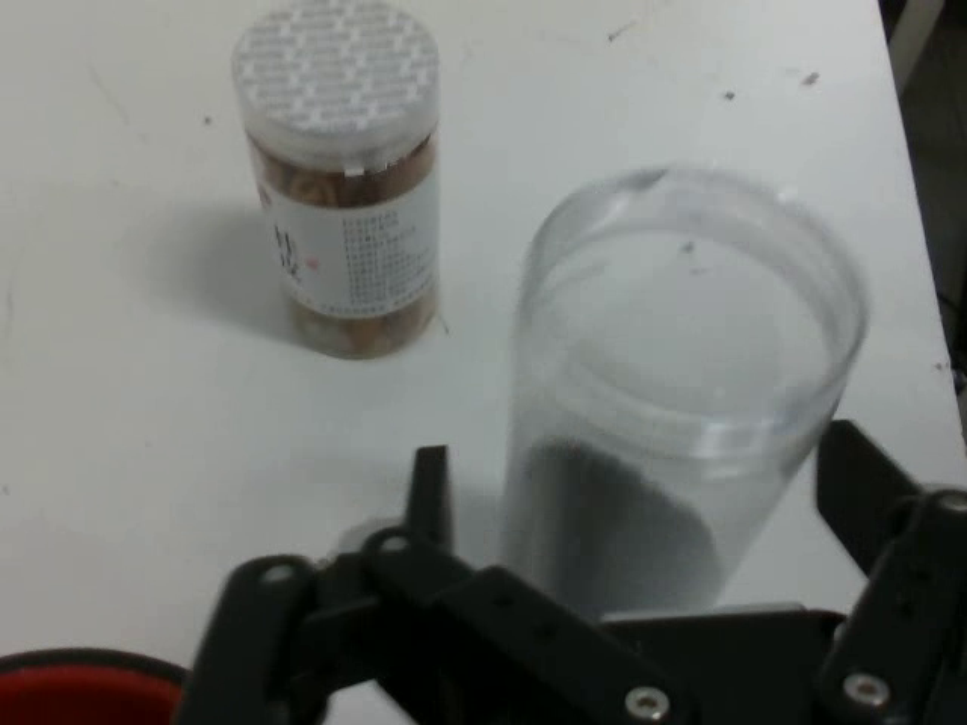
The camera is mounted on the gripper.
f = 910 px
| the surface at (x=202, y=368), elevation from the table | 0 mm |
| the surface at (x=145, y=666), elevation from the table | 59 mm |
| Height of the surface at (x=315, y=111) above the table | 117 mm |
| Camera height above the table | 303 mm |
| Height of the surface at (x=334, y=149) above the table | 110 mm |
